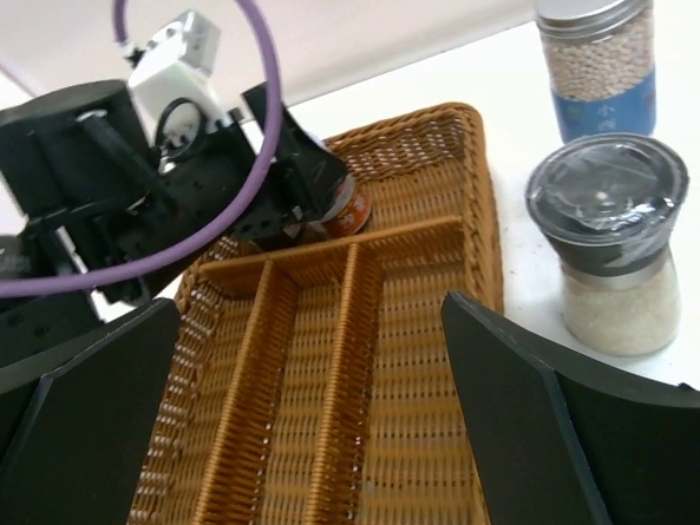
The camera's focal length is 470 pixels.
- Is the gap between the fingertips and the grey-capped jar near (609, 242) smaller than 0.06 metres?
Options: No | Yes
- No
